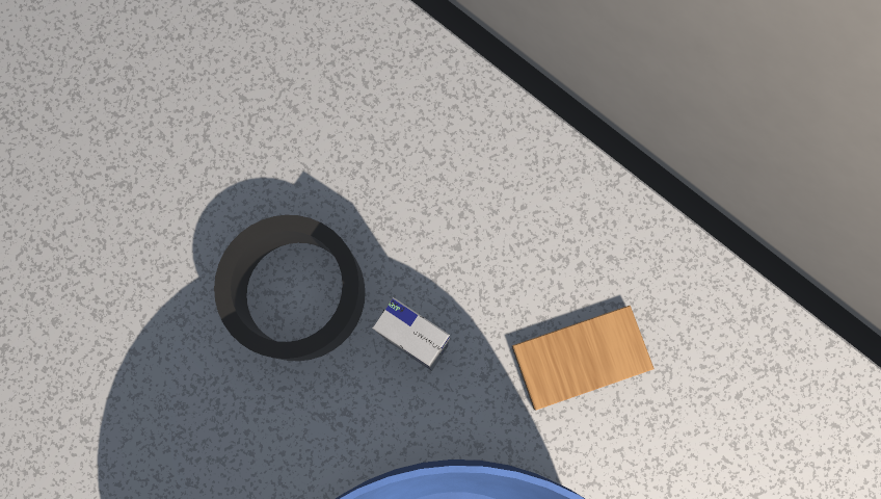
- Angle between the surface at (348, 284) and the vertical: 90 degrees
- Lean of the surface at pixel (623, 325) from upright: 90 degrees
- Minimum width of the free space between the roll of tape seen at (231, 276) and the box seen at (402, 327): 0.025 m
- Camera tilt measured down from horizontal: 81 degrees
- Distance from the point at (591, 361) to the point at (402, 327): 0.179 m
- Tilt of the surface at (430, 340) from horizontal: 0 degrees
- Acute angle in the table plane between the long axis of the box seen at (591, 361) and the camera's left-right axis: 19 degrees
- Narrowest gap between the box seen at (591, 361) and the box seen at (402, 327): 0.046 m
